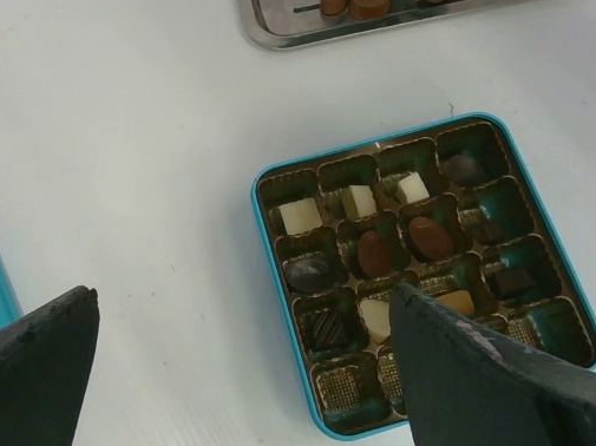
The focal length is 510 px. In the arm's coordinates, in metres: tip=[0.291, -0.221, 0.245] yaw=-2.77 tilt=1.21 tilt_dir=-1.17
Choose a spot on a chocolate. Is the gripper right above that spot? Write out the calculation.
Chocolate: at (430, 237)
Going straight down, the gripper lands at: (272, 359)
Offset right in the image: about 0.115 m
Offset up in the image: about 0.080 m
Image right, in the arm's axes = (cos(yaw), sin(yaw)) = (cos(-2.77), sin(-2.77)) = (-0.932, -0.363)
Image up, in the arm's axes = (-sin(yaw), cos(yaw)) = (0.363, -0.932)
Move = offset right * image right + offset up * image up = 0.115 * (-0.932, -0.363) + 0.080 * (0.363, -0.932) = (-0.078, -0.116) m
Goal = tip + move = (0.291, -0.221) + (-0.078, -0.116) = (0.213, -0.337) m
Length of the move = sqrt((-0.078)^2 + (-0.116)^2) = 0.140 m
Lined up (within 0.02 m)? 0.140 >= 0.02, so no
